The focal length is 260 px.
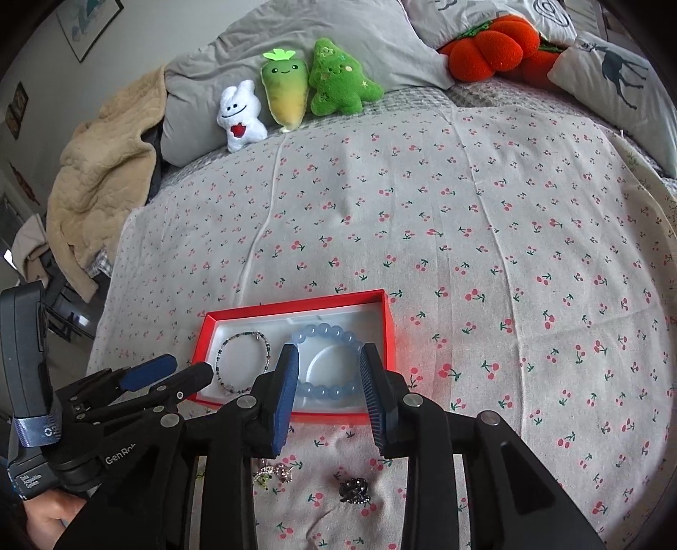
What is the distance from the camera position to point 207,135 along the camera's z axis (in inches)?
24.41

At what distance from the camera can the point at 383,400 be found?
0.08 meters

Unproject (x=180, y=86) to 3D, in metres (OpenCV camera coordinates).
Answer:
(-0.515, -0.678, 0.575)

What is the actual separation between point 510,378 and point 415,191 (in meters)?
0.25

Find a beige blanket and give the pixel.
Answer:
[106,178]

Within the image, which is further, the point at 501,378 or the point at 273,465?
the point at 273,465

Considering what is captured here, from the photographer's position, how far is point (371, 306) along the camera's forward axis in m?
0.20

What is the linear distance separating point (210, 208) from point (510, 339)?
0.50m

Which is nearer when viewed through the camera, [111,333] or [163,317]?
[163,317]

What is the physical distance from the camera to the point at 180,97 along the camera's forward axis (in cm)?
57.0

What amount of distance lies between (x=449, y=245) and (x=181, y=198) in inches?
20.98

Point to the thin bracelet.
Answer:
[243, 360]

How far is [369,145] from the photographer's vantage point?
34.9 cm

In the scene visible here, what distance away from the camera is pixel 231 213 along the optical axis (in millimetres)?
415

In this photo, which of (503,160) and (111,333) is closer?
(503,160)

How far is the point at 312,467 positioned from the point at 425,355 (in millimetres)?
137

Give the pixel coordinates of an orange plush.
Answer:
(487, 47)

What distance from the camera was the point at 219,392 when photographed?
0.683ft

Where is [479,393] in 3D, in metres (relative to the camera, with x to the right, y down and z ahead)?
(0.116, 0.084, 0.167)

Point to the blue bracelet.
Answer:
[322,330]

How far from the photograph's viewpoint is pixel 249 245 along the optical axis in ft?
1.16

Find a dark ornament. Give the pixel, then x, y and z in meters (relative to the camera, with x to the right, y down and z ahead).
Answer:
[354, 490], at (0.018, 0.153, 0.149)
